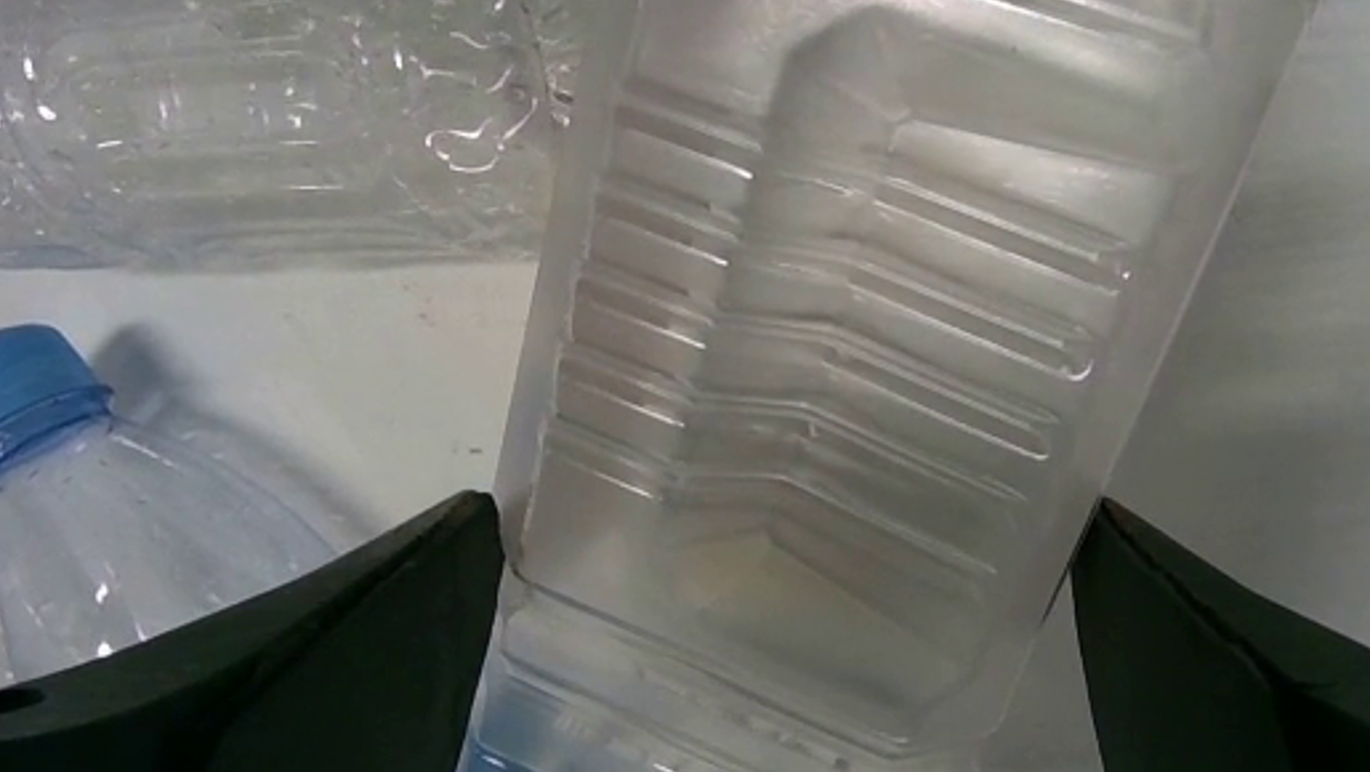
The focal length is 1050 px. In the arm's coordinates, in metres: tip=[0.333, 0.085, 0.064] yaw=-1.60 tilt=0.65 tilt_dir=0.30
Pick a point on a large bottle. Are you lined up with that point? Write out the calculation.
Large bottle: at (948, 19)
Spot straight below the gripper: (789, 523)
Gap right in the image ~ 0.021 m
Gap up in the image ~ 0.067 m
Image right, in the arm's axes = (cos(yaw), sin(yaw)) = (cos(-1.60), sin(-1.60)) = (-0.029, -1.000)
Image up, in the arm's axes = (-sin(yaw), cos(yaw)) = (1.000, -0.029)
Move = gap right * image right + gap up * image up = 0.021 * (-0.029, -1.000) + 0.067 * (1.000, -0.029) = (0.066, -0.023) m
Target = tip + move = (0.333, 0.085) + (0.066, -0.023) = (0.399, 0.062) m
Length of the move = sqrt(0.066**2 + (-0.023)**2) = 0.070 m
Lined up (within 0.02 m)? 0.070 >= 0.02, so no
